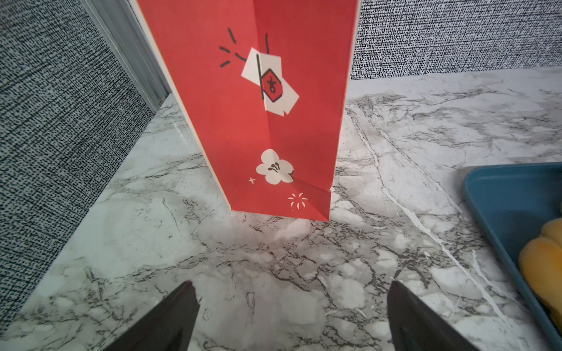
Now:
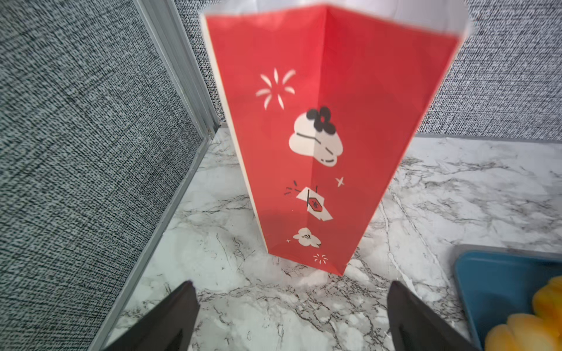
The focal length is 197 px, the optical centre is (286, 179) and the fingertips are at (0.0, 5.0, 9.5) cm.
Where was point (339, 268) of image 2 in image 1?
[323, 210]
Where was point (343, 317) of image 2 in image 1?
[335, 268]
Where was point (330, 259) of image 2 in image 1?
[310, 197]
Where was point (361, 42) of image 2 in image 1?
out of view
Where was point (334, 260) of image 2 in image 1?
[314, 198]
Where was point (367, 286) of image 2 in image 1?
[361, 227]
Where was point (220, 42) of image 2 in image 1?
out of view
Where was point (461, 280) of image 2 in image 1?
[475, 200]
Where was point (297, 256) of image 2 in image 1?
[268, 205]
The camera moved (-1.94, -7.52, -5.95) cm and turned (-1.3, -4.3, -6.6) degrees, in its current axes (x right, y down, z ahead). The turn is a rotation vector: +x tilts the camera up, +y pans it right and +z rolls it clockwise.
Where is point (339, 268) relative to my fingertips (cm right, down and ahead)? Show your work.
Match in image 1: (323, 210)
Lens distortion: small
Without the rotation = (323, 210) rotated by (1.3, 4.3, 6.6) degrees = (335, 211)
Disparity in y = 211 - 268 = -57 px
Pixels from centre = 211 - 179 = 32 px
Depth = (focal length * move down - pixels from centre * move ahead) / disparity = (197 * (-7.52) - 32 * (-5.95)) / (-57) = (-1481.44 - (-190.4)) / (-57) = -1291.04 / (-57) = 22.6 cm
Right of the camera ≈ 6.1 cm
Down from the camera ≈ 9.6 cm
Offset = (right, down, depth) - fingertips = (6.1, 9.6, 22.6) - (0.0, 5.0, 9.5) = (6.1, 4.6, 13.1) cm
If I closed now, would that point be between the fingertips? no
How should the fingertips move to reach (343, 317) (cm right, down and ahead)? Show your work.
Match in image 1: (335, 268)
Lens distortion: small, but non-square pixels can throw off triangulation
Depth by eye ≈ 22.3 cm
Right of the camera ≈ 6.4 cm
Down from the camera ≈ 14.7 cm
Offset = (right, down, depth) - fingertips = (6.4, 14.7, 22.3) - (0.0, 5.0, 9.5) = (6.4, 9.7, 12.8) cm
If I closed now, would that point be between the fingertips? no
